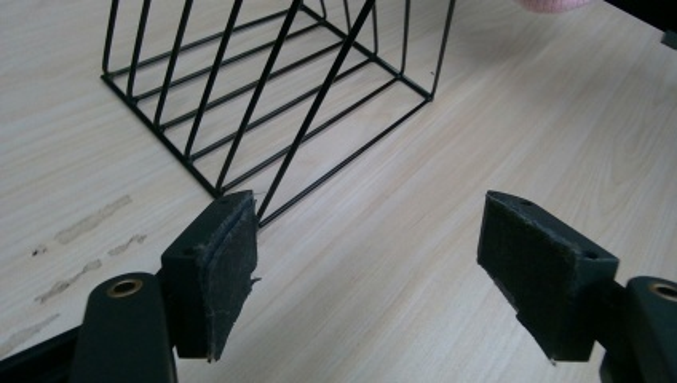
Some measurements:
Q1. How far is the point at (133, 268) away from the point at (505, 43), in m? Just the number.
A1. 0.402

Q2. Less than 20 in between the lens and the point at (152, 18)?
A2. yes

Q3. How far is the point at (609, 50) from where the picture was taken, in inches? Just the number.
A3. 16.3

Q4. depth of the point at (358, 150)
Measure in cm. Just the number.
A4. 24.9

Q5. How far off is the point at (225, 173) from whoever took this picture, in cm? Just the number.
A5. 20.0

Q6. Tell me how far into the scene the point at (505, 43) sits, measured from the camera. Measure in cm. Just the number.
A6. 37.5

